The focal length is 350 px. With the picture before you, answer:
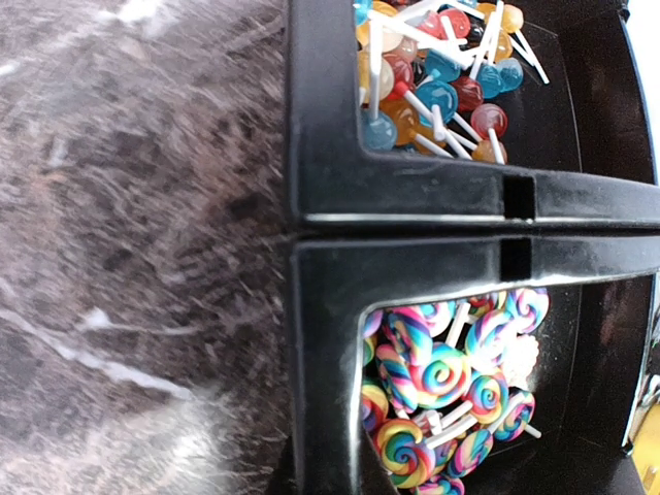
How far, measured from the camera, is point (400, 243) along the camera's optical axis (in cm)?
4.6

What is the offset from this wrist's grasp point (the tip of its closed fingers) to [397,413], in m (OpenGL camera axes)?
(0.024, -0.003, -0.020)

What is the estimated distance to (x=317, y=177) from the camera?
4.4 cm

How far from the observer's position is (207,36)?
0.353ft

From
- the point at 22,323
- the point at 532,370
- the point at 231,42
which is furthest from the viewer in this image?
the point at 532,370

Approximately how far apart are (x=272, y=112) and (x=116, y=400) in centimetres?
11.6

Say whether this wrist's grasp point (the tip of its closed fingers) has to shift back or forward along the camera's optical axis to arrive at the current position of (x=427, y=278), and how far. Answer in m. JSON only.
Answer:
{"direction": "back", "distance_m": 0.045}

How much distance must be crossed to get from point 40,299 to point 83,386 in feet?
0.106

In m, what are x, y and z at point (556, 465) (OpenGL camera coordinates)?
(0.117, -0.107, -0.126)

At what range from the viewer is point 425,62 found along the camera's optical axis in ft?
0.378

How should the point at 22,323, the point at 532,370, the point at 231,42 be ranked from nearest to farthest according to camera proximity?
the point at 22,323 < the point at 231,42 < the point at 532,370

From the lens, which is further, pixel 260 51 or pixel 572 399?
pixel 572 399

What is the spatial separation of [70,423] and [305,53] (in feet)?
0.432

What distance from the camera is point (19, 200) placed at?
8.4 centimetres

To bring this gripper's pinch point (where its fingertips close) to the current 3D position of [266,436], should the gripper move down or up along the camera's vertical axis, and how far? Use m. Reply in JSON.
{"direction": "down", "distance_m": 0.020}

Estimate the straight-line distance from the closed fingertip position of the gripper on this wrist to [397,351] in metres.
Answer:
0.034

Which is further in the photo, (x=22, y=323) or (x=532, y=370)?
(x=532, y=370)

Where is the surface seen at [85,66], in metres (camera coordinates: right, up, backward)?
(-0.079, 0.061, -0.090)

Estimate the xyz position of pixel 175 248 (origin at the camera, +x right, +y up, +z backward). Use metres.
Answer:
(-0.047, 0.000, -0.109)

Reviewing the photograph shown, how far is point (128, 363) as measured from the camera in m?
0.102

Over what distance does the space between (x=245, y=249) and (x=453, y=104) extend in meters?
0.090

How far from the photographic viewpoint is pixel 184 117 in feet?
0.351

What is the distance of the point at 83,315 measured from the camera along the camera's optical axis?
0.095m

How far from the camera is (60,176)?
0.295 ft

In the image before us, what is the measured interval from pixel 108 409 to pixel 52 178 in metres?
0.080

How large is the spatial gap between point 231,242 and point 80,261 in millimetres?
52
